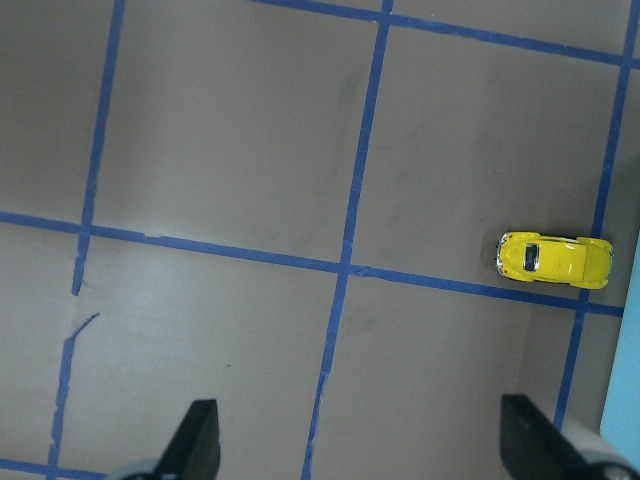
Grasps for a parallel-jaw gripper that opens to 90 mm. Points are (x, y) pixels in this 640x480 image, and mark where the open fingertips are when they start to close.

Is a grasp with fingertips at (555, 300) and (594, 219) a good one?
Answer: Yes

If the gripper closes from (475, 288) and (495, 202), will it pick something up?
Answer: No

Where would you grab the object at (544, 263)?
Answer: [[545, 291], [554, 226]]

